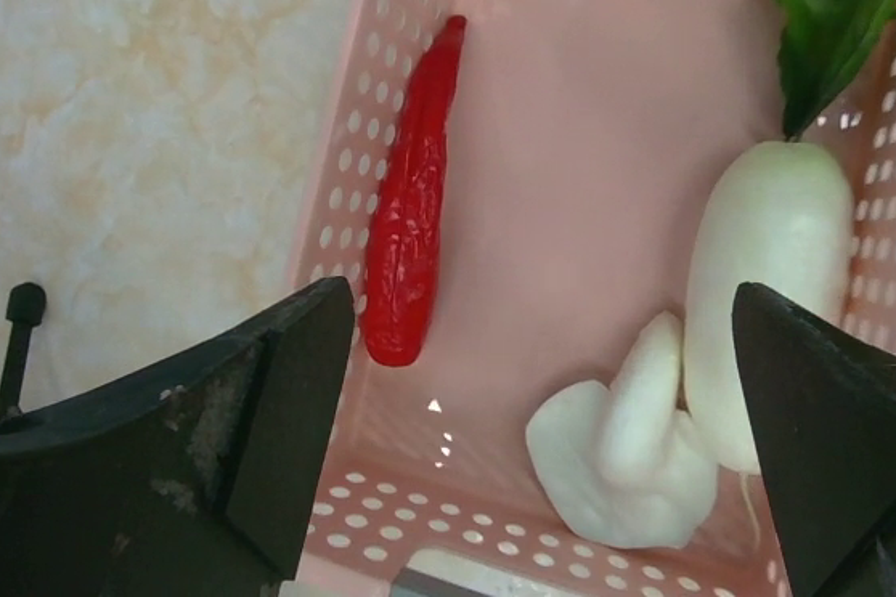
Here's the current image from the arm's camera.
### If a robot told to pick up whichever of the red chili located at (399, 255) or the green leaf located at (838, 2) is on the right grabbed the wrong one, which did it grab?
The red chili

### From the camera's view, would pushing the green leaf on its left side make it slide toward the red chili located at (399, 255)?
No

